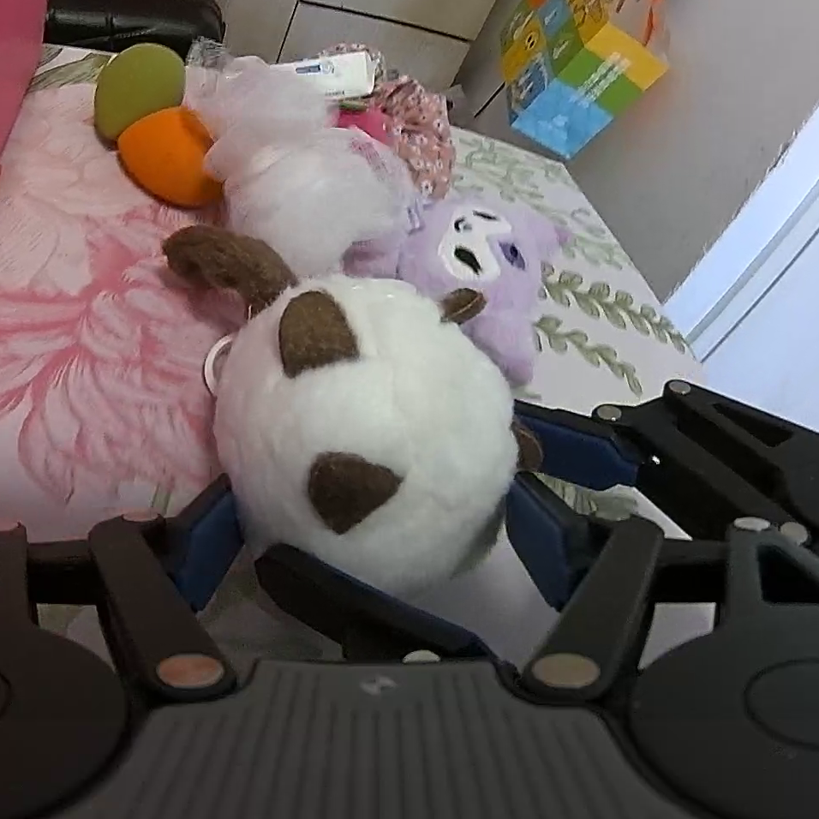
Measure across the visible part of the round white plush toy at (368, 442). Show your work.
Actual size ≈ 7.4 cm
Edges: (326, 277), (408, 593)
Size in the image = √((408 − 326)² + (593 − 277)²) = 326 px
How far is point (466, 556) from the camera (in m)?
0.139
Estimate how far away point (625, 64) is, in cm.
67.4
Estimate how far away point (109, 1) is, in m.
0.660
